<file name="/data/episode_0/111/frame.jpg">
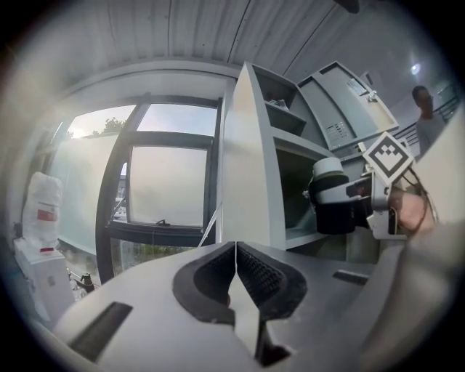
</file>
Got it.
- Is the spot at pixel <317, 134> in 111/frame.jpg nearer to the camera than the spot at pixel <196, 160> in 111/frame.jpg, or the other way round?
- the spot at pixel <317, 134> in 111/frame.jpg
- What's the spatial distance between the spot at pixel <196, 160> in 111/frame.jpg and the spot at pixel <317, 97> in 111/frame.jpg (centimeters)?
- 100.7 cm
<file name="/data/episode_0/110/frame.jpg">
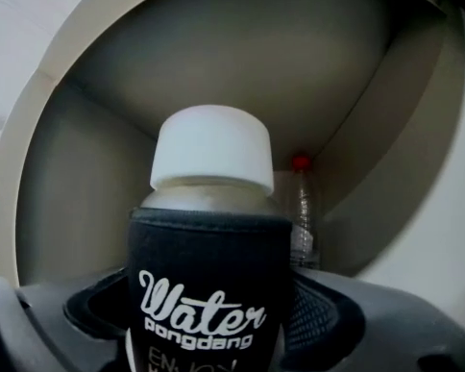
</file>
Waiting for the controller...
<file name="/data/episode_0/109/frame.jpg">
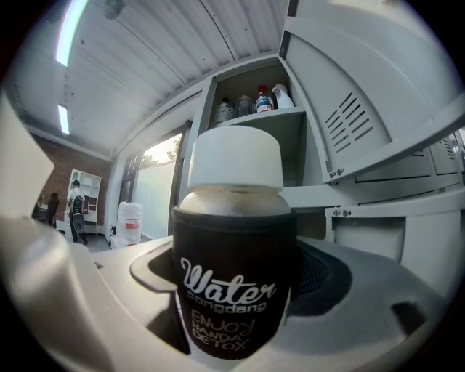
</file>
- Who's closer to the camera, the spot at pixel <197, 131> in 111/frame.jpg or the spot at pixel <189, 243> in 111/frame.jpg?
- the spot at pixel <189, 243> in 111/frame.jpg
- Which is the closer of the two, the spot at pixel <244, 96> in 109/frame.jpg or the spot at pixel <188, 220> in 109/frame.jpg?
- the spot at pixel <188, 220> in 109/frame.jpg
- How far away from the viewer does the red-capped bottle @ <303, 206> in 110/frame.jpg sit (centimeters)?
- 27.0 cm
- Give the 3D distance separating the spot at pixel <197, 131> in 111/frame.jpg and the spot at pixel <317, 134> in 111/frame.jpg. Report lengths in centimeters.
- 106.3 cm
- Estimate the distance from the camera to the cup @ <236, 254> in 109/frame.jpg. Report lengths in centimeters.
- 6.3 cm
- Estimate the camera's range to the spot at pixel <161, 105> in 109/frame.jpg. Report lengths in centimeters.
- 126.8 cm
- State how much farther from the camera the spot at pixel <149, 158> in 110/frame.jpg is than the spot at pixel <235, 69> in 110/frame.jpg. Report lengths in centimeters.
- 7.8 cm
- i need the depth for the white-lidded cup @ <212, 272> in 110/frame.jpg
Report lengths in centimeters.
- 6.1 cm
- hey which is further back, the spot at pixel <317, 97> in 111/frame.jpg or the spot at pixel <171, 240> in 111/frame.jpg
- the spot at pixel <171, 240> in 111/frame.jpg
